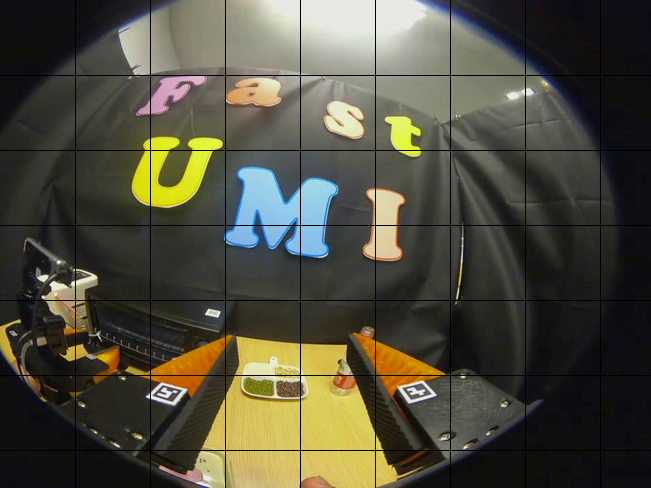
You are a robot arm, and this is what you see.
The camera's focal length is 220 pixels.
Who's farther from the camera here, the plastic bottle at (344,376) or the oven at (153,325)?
plastic bottle
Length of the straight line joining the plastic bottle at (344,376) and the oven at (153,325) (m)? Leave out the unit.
0.41
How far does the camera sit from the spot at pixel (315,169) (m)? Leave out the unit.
0.73
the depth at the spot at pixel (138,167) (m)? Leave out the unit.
0.52
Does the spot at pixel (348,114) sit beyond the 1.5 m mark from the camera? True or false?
False
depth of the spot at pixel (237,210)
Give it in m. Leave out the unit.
0.63
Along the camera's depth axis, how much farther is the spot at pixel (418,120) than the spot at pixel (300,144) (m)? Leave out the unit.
0.26
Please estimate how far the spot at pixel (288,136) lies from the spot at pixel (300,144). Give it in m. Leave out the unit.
0.06
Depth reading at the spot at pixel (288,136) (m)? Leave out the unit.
0.70
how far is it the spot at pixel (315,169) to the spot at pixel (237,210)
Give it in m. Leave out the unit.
0.32
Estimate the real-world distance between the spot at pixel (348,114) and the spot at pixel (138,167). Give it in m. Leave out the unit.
0.90
